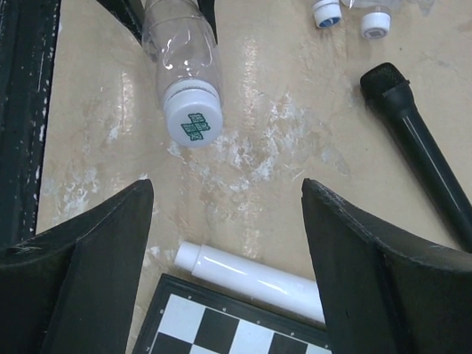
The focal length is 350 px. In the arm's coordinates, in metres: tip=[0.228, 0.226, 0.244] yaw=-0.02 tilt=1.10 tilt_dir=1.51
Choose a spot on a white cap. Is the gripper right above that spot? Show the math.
White cap: pixel (192, 105)
Spot straight below the gripper: (209, 209)
Offset right in the picture ≈ -0.016 m
Offset up in the picture ≈ 0.041 m
Picture right, in the arm's axes = (cos(yaw), sin(yaw)) = (cos(-0.02), sin(-0.02)) = (1.000, -0.020)
Picture up, in the arm's axes = (-sin(yaw), cos(yaw)) = (0.020, 1.000)
Move = offset right × picture right + offset up × picture up = -0.016 × (1.000, -0.020) + 0.041 × (0.020, 1.000) = (-0.015, 0.041) m
Target = tip + move = (0.228, 0.226) + (-0.015, 0.041) = (0.213, 0.267) m
Length of the move = √((-0.015)² + 0.041²) = 0.044 m
Lined up (within 0.02 m)? 0.044 ≥ 0.02, so no
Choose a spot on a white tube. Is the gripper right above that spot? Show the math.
White tube: pixel (285, 291)
Spot straight below the gripper: (209, 209)
Offset right in the picture ≈ 0.074 m
Offset up in the picture ≈ -0.079 m
Picture right, in the arm's axes = (cos(yaw), sin(yaw)) = (cos(-0.02), sin(-0.02)) = (1.000, -0.020)
Picture up, in the arm's axes = (-sin(yaw), cos(yaw)) = (0.020, 1.000)
Move = offset right × picture right + offset up × picture up = 0.074 × (1.000, -0.020) + (-0.079) × (0.020, 1.000) = (0.072, -0.080) m
Target = tip + move = (0.228, 0.226) + (0.072, -0.080) = (0.300, 0.146) m
Length of the move = √(0.072² + (-0.080)²) = 0.108 m
Lined up (within 0.02 m)? 0.108 ≥ 0.02, so no
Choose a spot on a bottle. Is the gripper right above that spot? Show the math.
Bottle: pixel (179, 40)
Spot straight below the gripper: (209, 209)
Offset right in the picture ≈ -0.025 m
Offset up in the picture ≈ 0.087 m
Picture right, in the arm's axes = (cos(yaw), sin(yaw)) = (cos(-0.02), sin(-0.02)) = (1.000, -0.020)
Picture up, in the arm's axes = (-sin(yaw), cos(yaw)) = (0.020, 1.000)
Move = offset right × picture right + offset up × picture up = -0.025 × (1.000, -0.020) + 0.087 × (0.020, 1.000) = (-0.023, 0.087) m
Target = tip + move = (0.228, 0.226) + (-0.023, 0.087) = (0.205, 0.313) m
Length of the move = √((-0.023)² + 0.087²) = 0.090 m
Lined up (within 0.02 m)? 0.090 ≥ 0.02, so no
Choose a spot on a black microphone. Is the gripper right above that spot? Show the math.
Black microphone: pixel (388, 93)
Spot straight below the gripper: (209, 209)
Offset right in the picture ≈ 0.186 m
Offset up in the picture ≈ 0.120 m
Picture right, in the arm's axes = (cos(yaw), sin(yaw)) = (cos(-0.02), sin(-0.02)) = (1.000, -0.020)
Picture up, in the arm's axes = (-sin(yaw), cos(yaw)) = (0.020, 1.000)
Move = offset right × picture right + offset up × picture up = 0.186 × (1.000, -0.020) + 0.120 × (0.020, 1.000) = (0.188, 0.116) m
Target = tip + move = (0.228, 0.226) + (0.188, 0.116) = (0.416, 0.342) m
Length of the move = √(0.188² + 0.116²) = 0.221 m
Lined up (within 0.02 m)? 0.221 ≥ 0.02, so no
